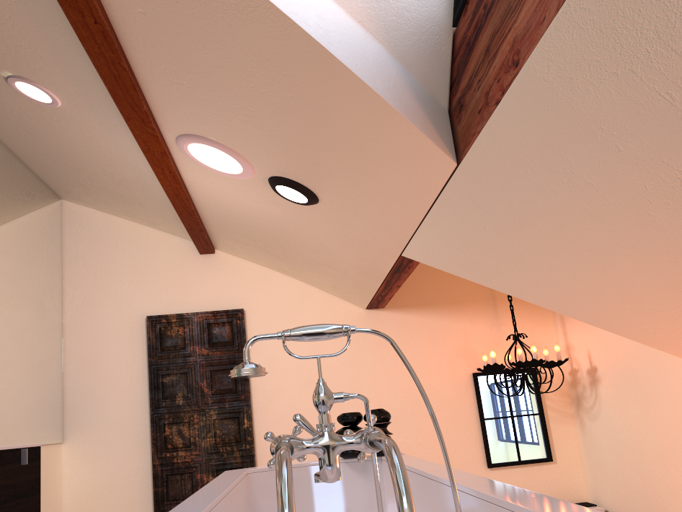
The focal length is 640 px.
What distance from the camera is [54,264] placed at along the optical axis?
13.9ft

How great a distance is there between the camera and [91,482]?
13.2ft

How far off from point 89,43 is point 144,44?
167 millimetres

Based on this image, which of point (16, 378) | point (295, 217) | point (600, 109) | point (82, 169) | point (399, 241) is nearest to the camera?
point (600, 109)

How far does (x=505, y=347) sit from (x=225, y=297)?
6.52 ft

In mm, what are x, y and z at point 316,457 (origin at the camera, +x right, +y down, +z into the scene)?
(-165, 1332, 4164)

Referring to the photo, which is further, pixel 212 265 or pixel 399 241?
pixel 212 265

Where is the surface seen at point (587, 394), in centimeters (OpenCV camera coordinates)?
(161, 90, 413)

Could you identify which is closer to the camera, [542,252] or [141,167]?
[542,252]

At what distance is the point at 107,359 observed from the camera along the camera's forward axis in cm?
423

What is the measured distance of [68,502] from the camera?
398 centimetres

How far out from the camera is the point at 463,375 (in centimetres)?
437

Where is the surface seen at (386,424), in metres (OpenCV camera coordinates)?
(0.21, 0.76, 2.83)

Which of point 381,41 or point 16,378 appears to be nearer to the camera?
point 381,41

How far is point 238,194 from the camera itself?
3157 mm

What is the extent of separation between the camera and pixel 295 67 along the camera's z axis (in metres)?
1.86

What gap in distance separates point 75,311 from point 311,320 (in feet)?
5.21

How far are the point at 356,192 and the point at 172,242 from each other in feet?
7.66

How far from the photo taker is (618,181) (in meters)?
1.44

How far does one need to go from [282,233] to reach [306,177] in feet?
3.12

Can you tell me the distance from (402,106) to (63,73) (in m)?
1.41

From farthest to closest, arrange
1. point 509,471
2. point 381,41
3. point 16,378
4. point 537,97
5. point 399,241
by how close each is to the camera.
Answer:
point 509,471, point 16,378, point 399,241, point 381,41, point 537,97

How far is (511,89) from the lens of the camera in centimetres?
152
